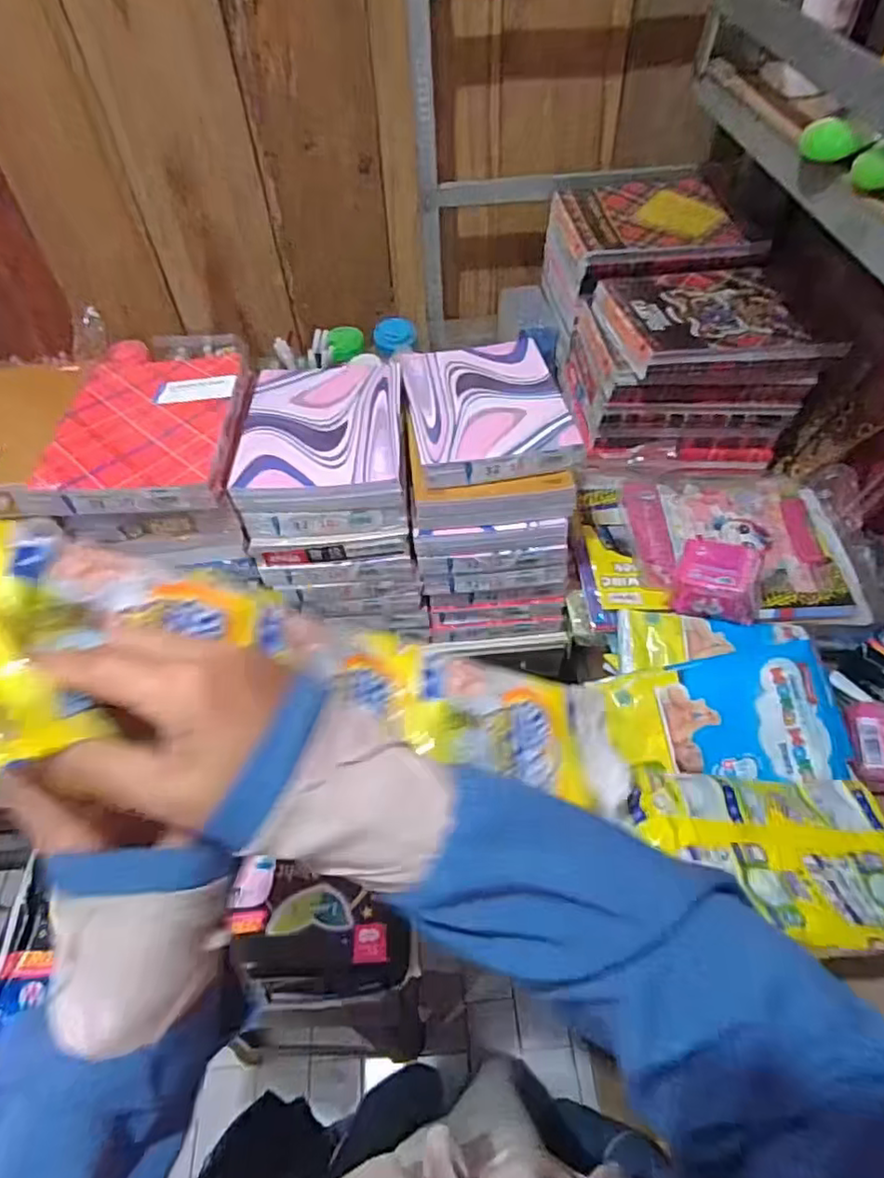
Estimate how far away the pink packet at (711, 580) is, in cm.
66.4
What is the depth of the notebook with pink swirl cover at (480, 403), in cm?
66.6
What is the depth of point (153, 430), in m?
0.598
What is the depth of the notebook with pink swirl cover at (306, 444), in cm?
64.8
